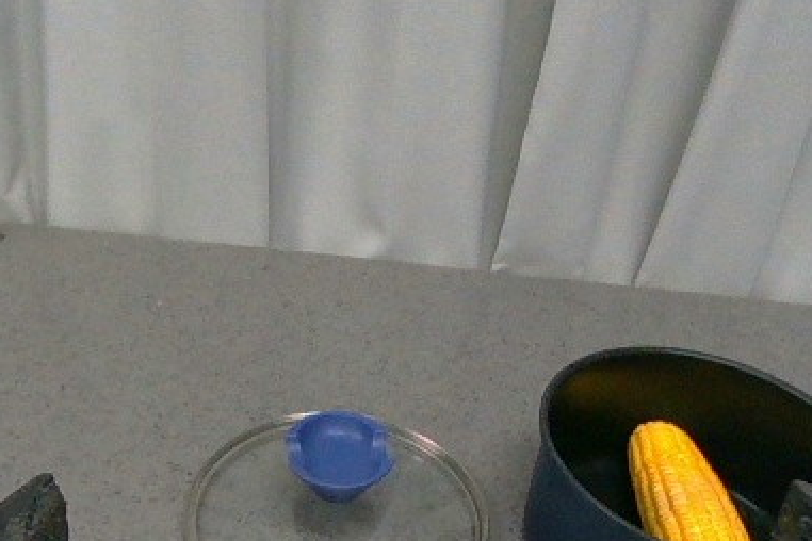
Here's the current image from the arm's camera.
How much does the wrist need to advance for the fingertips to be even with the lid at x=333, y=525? 11 inches more.
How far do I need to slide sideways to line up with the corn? Roughly 6 inches to the right.
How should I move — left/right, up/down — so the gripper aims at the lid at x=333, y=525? Slide 0 inches to the left and 10 inches down.
